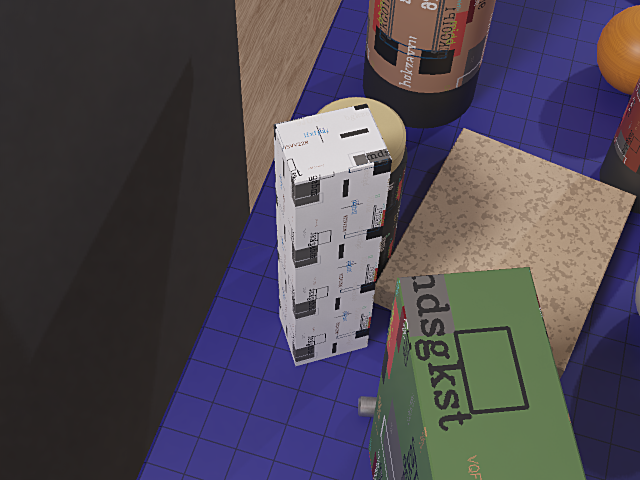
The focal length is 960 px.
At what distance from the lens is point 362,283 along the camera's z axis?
0.553 m

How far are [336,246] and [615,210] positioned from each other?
24.9cm

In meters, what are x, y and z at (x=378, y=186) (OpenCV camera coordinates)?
(0.029, -0.027, 0.476)

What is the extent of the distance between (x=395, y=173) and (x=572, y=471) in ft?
0.787

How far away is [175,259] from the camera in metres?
1.139

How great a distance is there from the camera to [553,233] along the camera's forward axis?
0.651 metres

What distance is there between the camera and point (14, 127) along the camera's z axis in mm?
675

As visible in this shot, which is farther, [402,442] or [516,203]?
[516,203]

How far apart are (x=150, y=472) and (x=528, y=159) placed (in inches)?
13.29

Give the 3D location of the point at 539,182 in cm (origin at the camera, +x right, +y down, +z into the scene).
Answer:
(15.4, -4.0, 67.4)

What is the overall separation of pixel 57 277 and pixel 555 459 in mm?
546

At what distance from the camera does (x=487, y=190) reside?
2.197ft

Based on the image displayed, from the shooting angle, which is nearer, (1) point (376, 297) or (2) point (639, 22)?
(1) point (376, 297)

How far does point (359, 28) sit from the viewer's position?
0.786 m

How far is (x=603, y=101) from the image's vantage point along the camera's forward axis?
29.44 inches

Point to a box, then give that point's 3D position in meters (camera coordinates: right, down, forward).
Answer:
(515, 227), at (0.133, -0.009, 0.653)

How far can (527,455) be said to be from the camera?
1.227 feet

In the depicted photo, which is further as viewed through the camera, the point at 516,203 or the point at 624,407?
the point at 516,203
